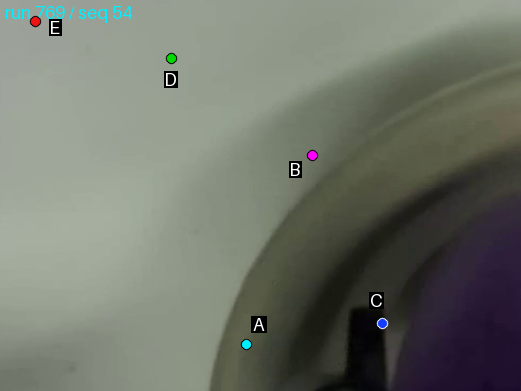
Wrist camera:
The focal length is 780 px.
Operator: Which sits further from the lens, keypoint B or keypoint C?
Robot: keypoint B
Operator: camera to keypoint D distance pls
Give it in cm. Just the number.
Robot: 17.6
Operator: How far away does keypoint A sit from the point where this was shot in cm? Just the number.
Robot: 15.9
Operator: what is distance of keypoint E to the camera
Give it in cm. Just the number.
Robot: 17.8
